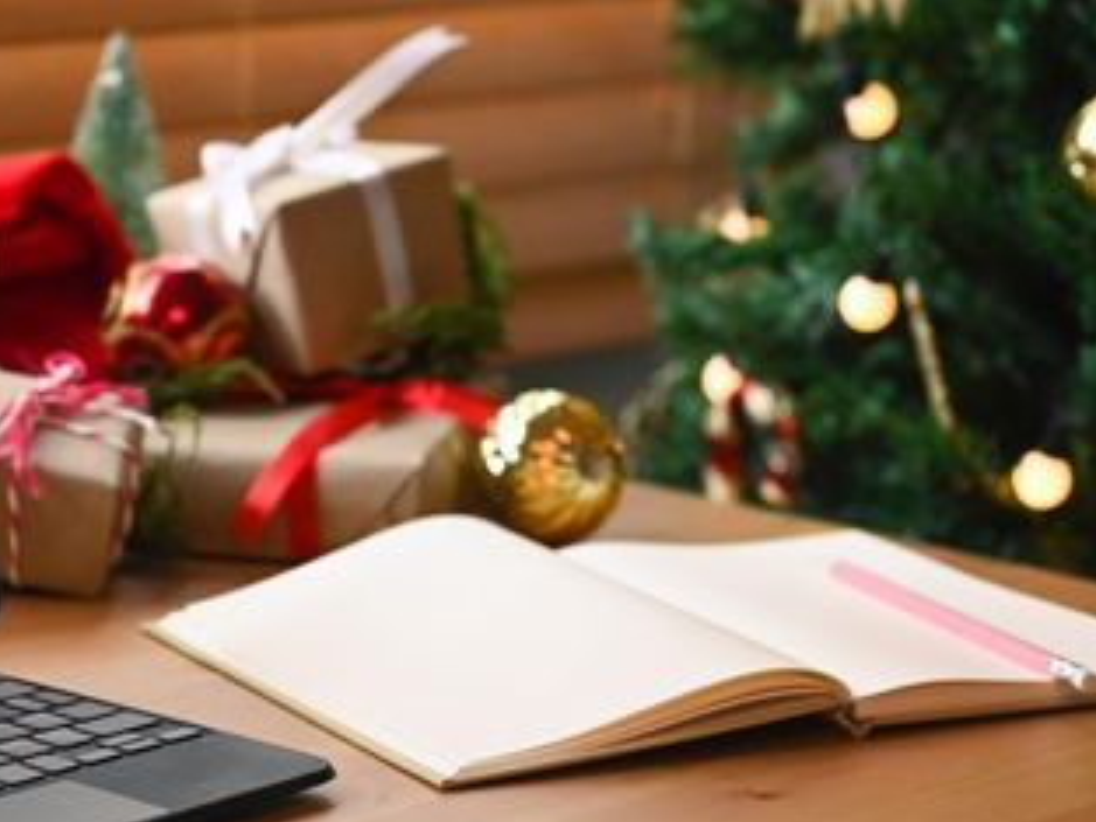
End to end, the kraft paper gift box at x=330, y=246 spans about 0.11 meters.
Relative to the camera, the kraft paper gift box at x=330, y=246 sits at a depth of 1.86 meters.
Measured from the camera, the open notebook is 1.60 meters away.
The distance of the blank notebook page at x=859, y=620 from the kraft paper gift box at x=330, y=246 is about 0.28 meters.
